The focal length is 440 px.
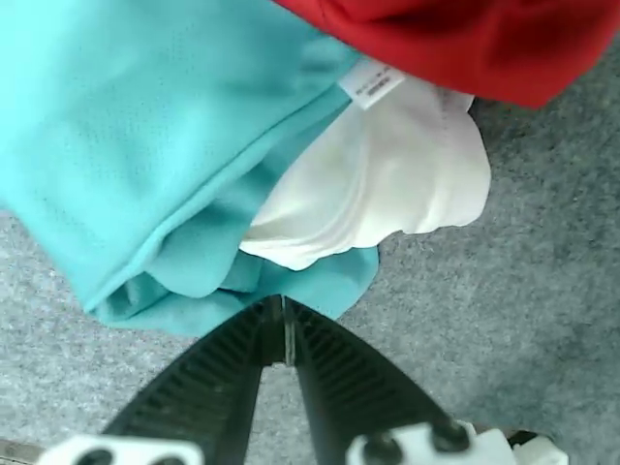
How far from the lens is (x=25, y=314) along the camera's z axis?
0.722 ft

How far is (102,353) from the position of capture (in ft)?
0.76

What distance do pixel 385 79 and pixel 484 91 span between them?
29 mm

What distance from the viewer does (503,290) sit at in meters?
0.22

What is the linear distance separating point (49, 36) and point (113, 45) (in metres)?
0.02

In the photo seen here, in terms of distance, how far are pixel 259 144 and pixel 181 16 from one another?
0.04 m

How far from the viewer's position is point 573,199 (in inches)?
7.89

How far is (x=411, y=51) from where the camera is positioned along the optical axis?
110mm

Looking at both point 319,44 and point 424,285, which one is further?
point 424,285

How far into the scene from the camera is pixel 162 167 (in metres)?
0.11

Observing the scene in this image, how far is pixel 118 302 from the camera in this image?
130 millimetres

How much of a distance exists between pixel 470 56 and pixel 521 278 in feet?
0.46

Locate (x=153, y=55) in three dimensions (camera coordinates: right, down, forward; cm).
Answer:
(-4.1, -4.6, 11.5)

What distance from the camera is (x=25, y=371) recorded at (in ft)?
0.76

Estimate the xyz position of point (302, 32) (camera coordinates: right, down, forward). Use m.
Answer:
(-0.002, -0.056, 0.122)

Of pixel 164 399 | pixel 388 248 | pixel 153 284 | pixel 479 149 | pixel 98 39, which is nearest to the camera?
pixel 164 399

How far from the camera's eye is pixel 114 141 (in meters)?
0.11

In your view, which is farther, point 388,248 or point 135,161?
point 388,248

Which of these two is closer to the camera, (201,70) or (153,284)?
(201,70)

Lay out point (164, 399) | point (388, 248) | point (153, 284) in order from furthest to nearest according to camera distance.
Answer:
1. point (388, 248)
2. point (153, 284)
3. point (164, 399)

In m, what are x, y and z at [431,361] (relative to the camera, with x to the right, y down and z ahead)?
(0.064, 0.067, 0.229)

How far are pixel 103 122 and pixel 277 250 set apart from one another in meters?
0.07

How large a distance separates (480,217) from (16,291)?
0.23 meters
